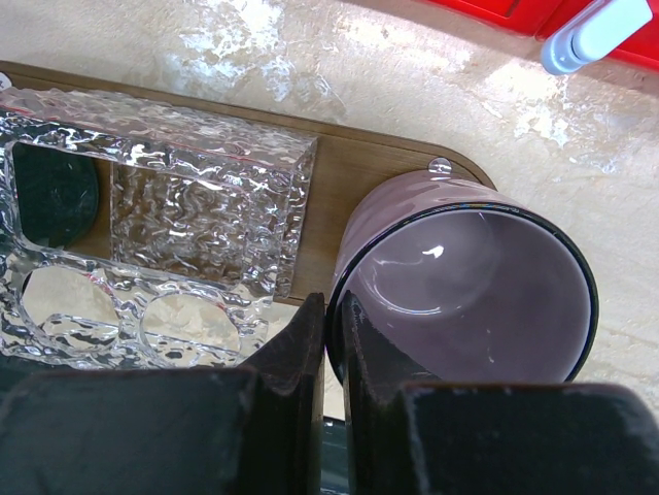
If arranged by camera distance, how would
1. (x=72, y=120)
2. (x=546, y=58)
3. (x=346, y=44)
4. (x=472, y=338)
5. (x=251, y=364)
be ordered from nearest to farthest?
(x=251, y=364)
(x=72, y=120)
(x=546, y=58)
(x=472, y=338)
(x=346, y=44)

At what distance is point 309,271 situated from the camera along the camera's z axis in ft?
0.743

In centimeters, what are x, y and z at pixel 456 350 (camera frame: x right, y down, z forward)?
(5.2, 4.2, 17.7)

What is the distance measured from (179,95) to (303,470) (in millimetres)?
210

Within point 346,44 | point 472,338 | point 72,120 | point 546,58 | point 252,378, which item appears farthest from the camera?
point 346,44

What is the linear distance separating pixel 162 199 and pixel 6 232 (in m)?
0.079

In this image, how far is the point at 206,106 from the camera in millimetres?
217

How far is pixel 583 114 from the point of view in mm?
212

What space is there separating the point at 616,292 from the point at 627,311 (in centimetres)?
1.7

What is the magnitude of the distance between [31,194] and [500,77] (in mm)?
215

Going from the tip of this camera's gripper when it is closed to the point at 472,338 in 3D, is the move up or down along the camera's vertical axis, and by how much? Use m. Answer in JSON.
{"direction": "down", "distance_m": 0.019}

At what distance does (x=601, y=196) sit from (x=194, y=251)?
22.9 cm

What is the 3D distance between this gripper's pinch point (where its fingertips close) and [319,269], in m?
0.077

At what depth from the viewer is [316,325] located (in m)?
0.108

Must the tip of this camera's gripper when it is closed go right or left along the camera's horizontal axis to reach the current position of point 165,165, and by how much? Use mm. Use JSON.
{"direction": "left", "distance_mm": 51}

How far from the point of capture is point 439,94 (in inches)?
8.33

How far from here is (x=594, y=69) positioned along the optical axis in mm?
204

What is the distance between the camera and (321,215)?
213mm

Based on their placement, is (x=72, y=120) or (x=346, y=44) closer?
(x=72, y=120)

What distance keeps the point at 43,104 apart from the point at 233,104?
0.103 metres

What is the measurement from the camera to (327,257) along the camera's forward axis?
222mm

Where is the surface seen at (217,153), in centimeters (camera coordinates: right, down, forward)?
(-3.6, -3.0, 12.2)

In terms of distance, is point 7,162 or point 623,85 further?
point 623,85

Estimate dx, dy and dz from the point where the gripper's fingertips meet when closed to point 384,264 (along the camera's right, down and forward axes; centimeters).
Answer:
(2.5, -1.3, 5.5)

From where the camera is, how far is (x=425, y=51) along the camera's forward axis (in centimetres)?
20.4

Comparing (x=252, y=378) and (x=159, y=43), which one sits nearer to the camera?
(x=252, y=378)

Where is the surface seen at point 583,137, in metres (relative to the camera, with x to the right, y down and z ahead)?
(0.132, -0.063, 0.216)
